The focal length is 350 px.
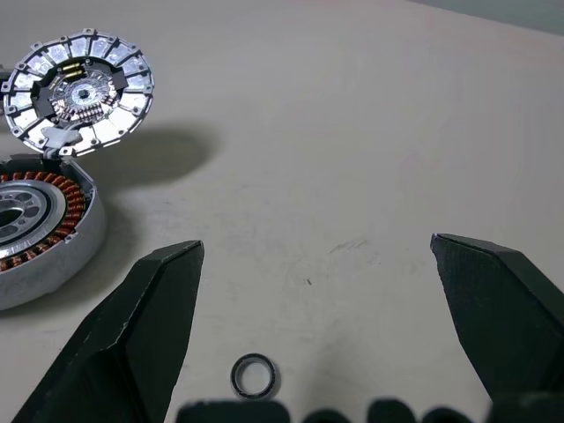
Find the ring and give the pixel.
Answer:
[253,375]

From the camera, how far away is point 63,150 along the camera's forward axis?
0.667 feet

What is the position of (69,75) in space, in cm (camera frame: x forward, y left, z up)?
(22.2, 13.7, 8.9)

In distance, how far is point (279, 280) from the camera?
180 mm

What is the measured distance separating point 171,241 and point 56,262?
56mm

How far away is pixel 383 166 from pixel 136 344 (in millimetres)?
217

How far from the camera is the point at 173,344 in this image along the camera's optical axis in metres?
0.078

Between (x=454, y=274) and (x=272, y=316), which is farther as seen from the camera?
(x=272, y=316)

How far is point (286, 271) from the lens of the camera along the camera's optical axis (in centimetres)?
18.4

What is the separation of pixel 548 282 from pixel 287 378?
10.9 centimetres

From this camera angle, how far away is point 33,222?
0.564 feet

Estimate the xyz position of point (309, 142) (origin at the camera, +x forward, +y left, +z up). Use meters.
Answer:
(0.261, -0.023, 0.053)

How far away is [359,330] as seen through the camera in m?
0.163

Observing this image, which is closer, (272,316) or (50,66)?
(272,316)

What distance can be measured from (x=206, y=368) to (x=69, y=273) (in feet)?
0.274

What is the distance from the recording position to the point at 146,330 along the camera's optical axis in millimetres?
65

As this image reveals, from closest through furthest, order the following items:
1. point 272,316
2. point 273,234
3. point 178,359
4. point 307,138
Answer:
point 178,359, point 272,316, point 273,234, point 307,138

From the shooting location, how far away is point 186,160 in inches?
9.59
